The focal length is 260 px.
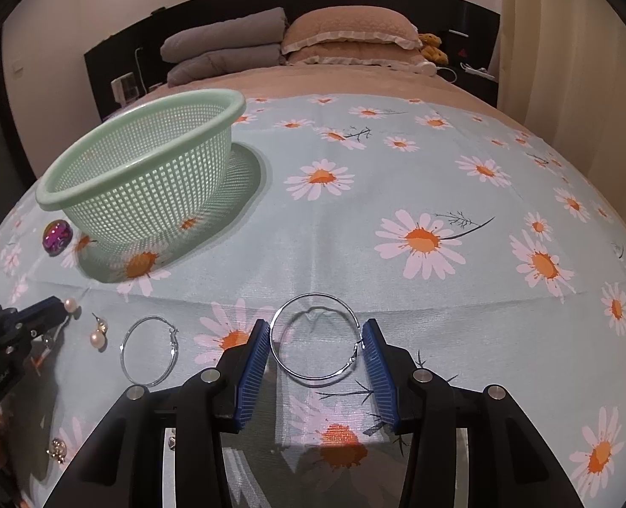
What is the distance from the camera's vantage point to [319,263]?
0.514ft

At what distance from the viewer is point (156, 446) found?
4.8 cm

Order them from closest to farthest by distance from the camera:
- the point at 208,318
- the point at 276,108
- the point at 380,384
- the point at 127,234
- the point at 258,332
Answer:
1. the point at 380,384
2. the point at 258,332
3. the point at 208,318
4. the point at 127,234
5. the point at 276,108

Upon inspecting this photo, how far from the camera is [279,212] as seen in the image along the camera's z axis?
189mm

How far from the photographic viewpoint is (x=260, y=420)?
10.0 centimetres

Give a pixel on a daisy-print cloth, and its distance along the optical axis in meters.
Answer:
(440, 191), 0.201 meters

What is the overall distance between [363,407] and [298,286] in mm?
75

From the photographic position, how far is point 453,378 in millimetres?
105

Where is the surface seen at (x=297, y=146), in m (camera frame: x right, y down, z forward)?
(-0.017, -0.116, 0.266)

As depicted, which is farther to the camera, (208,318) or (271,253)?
(271,253)

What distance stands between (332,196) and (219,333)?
12.9 centimetres

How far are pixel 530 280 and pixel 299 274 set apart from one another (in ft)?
0.522

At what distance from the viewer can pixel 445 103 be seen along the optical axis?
44.5 centimetres

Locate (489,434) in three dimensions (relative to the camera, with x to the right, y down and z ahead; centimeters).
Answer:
(4.7, 4.7, 4.4)

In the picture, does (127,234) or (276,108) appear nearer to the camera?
(127,234)

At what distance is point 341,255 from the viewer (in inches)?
6.28

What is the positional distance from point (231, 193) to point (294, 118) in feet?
0.625

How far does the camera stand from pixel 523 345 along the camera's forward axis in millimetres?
108
